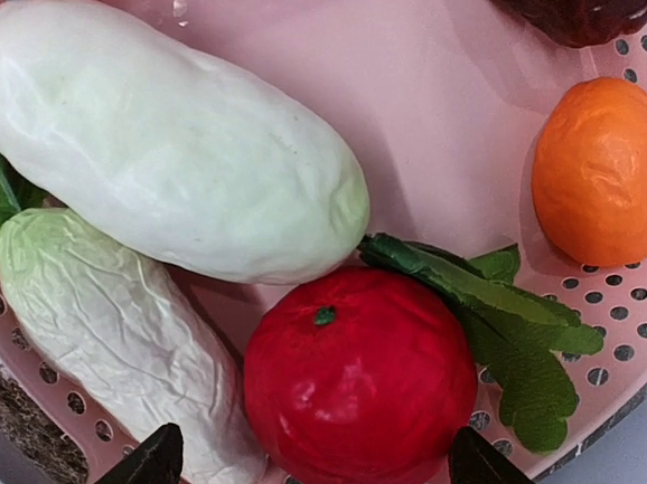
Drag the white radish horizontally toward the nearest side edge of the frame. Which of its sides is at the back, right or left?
right
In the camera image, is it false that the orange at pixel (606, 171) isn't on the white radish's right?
yes
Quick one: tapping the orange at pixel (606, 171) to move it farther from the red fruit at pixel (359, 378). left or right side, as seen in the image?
left
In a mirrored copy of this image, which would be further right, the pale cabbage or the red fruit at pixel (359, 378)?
the pale cabbage
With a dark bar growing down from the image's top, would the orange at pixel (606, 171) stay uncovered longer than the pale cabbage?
no
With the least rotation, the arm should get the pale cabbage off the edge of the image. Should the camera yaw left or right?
right
